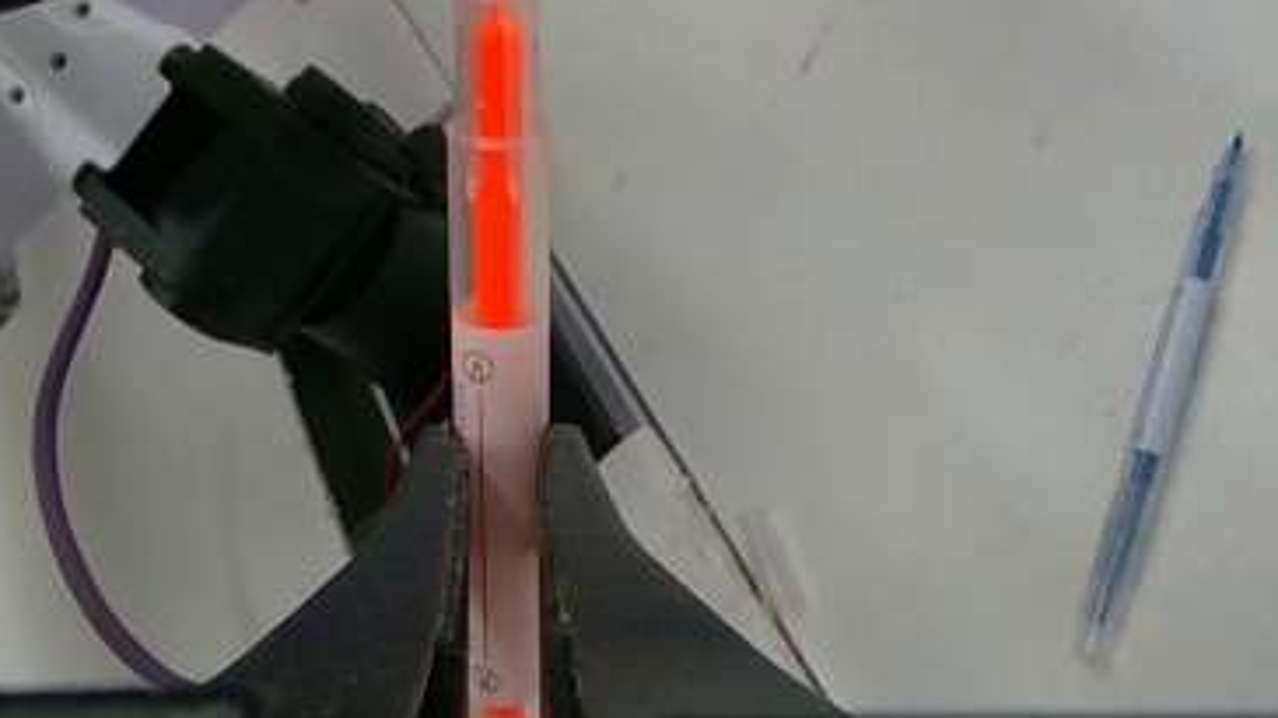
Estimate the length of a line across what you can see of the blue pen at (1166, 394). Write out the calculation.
Actual size ≈ 14.5 cm
Edges: (1092, 661), (1238, 135)
Apparent size = √((1238 - 1092)² + (661 - 135)²) = 546 px
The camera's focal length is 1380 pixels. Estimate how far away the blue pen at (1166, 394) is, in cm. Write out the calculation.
Distance from the camera = focal length · actual size / apparent size = 1380 · 14.5 / 546 = 36.6 cm
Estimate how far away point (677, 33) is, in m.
0.532
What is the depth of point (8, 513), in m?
0.662
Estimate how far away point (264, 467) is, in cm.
56.0
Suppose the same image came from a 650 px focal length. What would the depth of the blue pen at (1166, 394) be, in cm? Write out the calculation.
Distance from the camera = focal length · actual size / apparent size = 650 · 14.5 / 546 = 17.3 cm
